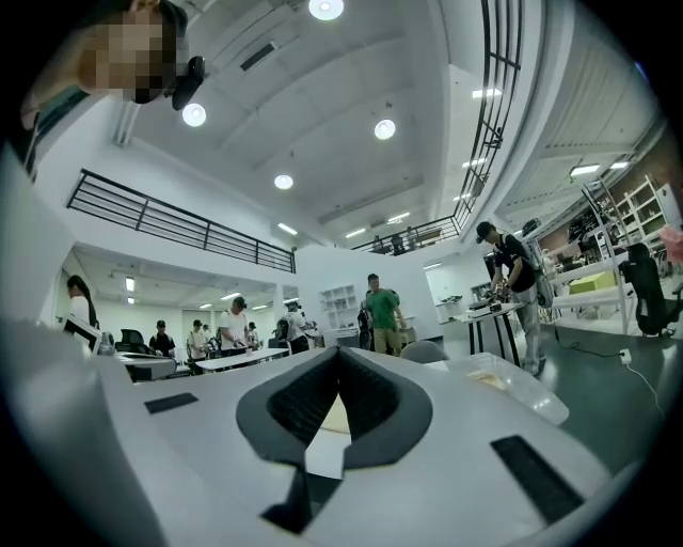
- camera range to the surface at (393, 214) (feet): 27
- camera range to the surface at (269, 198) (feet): 17
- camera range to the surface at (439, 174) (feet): 16
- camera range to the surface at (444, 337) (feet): 12
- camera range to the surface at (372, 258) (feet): 15
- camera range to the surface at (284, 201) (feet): 20
